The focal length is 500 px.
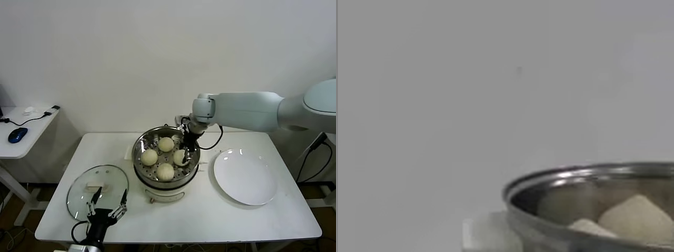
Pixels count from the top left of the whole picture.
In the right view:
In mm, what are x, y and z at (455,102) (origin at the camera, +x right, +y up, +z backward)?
(-70, 31, -688)

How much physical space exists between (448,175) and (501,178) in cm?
7.6

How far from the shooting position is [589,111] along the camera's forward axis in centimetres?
71.8

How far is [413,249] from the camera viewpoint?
0.701 m

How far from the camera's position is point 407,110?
67.9 centimetres

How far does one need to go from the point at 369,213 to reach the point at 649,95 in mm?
427

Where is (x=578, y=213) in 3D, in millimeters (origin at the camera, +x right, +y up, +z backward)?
(73, -89, -507)

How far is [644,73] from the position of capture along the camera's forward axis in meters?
0.725

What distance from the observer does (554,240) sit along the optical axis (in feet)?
1.070

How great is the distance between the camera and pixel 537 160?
71.5 cm

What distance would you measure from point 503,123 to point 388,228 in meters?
0.220

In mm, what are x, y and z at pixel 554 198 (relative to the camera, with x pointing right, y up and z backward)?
(47, -72, -496)

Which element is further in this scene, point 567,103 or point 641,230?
point 567,103

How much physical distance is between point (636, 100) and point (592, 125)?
0.070 metres

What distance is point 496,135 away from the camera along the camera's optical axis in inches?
27.63

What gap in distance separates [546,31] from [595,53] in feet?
0.244

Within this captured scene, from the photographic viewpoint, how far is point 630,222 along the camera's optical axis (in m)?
0.468

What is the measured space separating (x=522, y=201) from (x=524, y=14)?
0.323 m

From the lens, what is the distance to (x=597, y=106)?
72.0 centimetres

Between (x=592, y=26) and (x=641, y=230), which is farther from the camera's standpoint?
(x=592, y=26)
